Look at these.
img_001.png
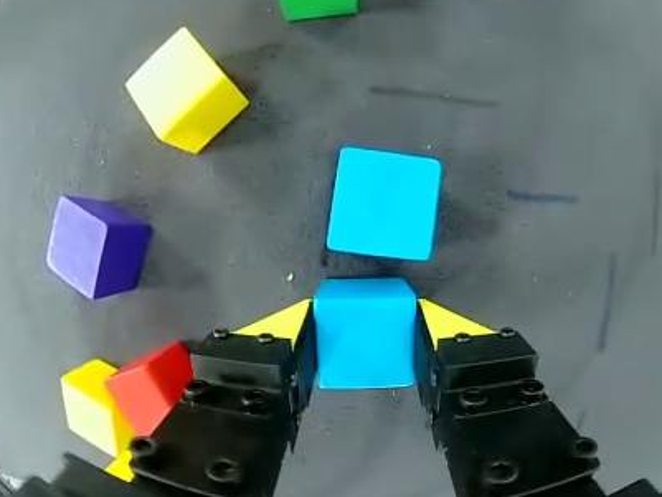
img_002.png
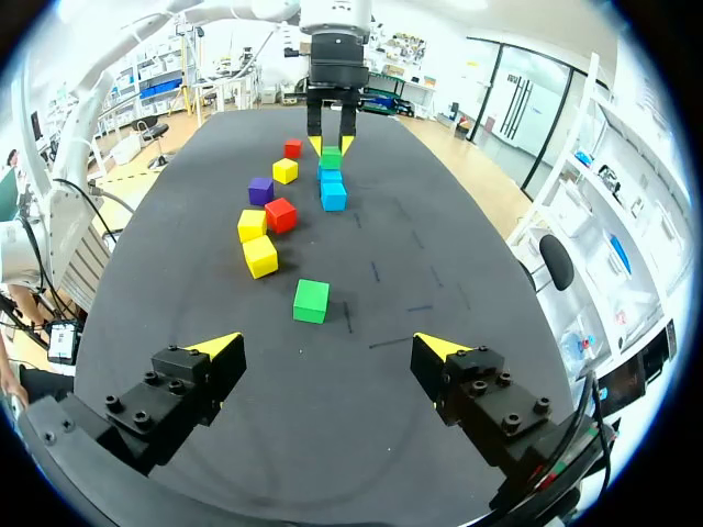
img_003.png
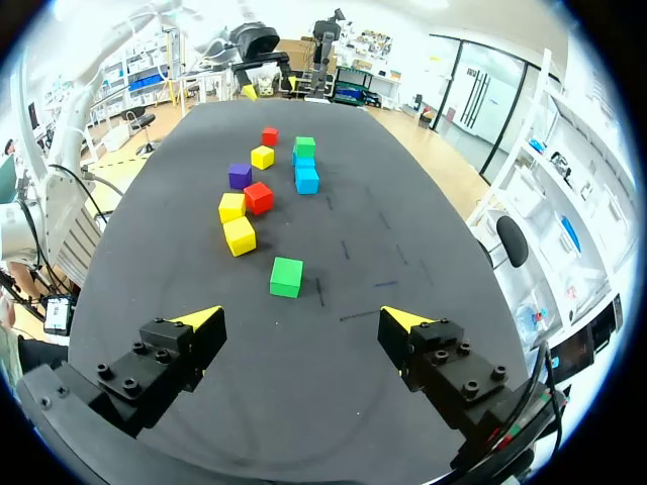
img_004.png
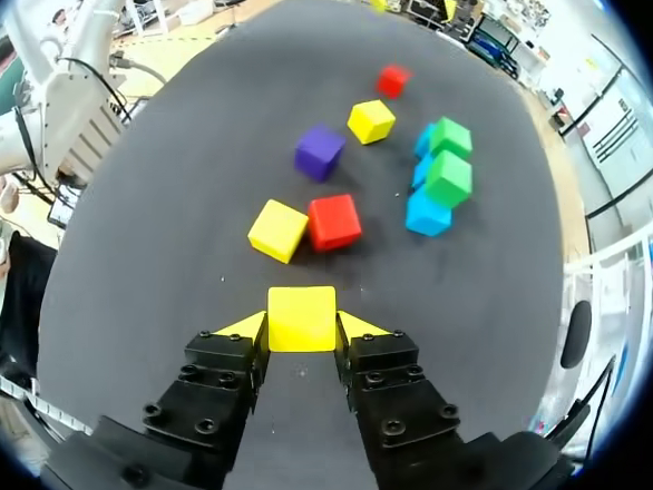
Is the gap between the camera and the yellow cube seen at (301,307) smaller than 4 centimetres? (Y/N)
N
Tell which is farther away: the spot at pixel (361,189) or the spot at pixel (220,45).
The spot at pixel (220,45)
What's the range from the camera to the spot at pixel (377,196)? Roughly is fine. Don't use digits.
Twenty centimetres
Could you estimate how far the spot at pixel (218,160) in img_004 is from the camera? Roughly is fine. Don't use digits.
Nineteen centimetres
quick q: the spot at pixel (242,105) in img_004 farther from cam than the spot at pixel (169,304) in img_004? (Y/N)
Y
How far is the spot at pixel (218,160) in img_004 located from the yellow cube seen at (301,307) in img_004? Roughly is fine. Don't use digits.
Sixteen centimetres
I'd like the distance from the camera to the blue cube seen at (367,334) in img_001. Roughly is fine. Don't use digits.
Ten centimetres
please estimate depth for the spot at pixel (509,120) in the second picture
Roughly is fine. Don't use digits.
Two hundred sixty-one centimetres
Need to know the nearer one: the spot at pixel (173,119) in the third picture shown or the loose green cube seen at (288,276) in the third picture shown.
The loose green cube seen at (288,276) in the third picture shown
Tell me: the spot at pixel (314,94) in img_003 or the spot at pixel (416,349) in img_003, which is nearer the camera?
The spot at pixel (416,349) in img_003
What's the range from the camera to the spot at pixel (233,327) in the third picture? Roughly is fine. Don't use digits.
Nineteen centimetres
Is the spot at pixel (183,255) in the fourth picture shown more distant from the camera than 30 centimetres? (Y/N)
N
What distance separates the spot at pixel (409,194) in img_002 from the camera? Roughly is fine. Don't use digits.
Forty centimetres
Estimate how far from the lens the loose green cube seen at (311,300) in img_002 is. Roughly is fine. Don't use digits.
Twenty-one centimetres
